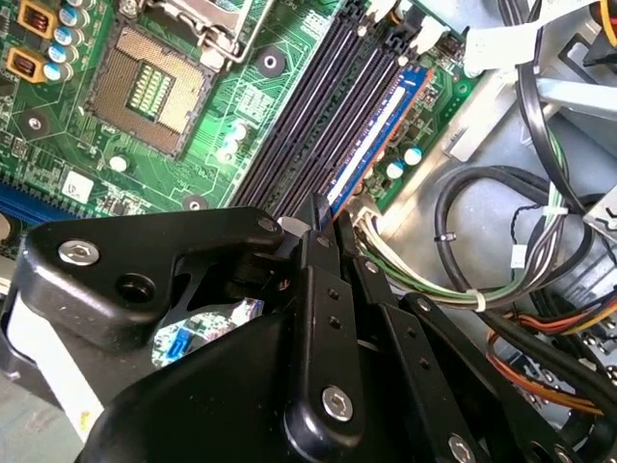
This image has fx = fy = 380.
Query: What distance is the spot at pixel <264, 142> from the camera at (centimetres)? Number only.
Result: 16.9
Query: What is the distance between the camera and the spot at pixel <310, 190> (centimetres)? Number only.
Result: 17.8
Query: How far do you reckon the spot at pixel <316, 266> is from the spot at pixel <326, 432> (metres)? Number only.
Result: 0.047
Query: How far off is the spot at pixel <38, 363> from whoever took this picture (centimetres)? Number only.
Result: 6.8
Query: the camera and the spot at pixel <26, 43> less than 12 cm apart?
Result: no
